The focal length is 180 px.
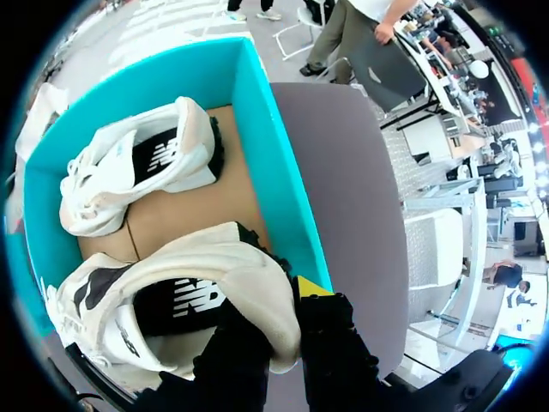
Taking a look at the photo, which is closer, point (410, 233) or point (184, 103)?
point (184, 103)

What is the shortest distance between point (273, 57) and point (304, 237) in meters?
1.654

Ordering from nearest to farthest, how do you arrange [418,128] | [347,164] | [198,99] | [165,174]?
[165,174]
[198,99]
[347,164]
[418,128]

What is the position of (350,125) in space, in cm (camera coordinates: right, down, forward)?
(13.2, -17.7, 32.9)

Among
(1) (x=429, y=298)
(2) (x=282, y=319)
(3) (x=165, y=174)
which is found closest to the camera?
(2) (x=282, y=319)

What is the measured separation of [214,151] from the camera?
0.200 meters

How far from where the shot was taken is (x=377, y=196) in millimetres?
344

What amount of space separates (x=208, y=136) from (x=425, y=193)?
2.083m

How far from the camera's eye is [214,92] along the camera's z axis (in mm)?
195

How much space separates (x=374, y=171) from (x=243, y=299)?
1.196 feet

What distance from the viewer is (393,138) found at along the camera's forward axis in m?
1.483

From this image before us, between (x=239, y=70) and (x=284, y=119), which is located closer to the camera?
(x=239, y=70)

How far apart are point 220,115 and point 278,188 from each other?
0.174m

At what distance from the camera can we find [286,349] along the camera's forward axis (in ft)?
0.215

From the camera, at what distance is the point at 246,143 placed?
22.2 centimetres

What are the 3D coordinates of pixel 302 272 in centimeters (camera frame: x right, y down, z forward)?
(1.6, 6.3, 17.9)

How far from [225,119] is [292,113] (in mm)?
121

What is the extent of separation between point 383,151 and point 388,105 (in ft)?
2.293

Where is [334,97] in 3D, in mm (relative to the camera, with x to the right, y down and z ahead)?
(101, -241, 320)

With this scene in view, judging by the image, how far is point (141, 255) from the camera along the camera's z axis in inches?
7.82

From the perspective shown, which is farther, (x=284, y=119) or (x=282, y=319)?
(x=284, y=119)

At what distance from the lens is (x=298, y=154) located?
0.951ft

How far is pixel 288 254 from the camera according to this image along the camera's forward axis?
20.4 cm
